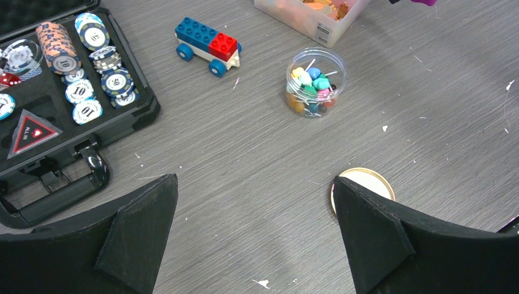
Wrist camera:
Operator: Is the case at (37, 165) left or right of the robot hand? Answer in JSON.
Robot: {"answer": "left"}
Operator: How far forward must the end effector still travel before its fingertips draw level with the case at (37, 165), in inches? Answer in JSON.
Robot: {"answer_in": 4.4}
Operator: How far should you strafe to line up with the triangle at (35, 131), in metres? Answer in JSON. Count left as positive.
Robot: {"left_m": 0.287}
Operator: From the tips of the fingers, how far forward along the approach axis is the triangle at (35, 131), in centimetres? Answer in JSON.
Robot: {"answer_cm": 15.2}
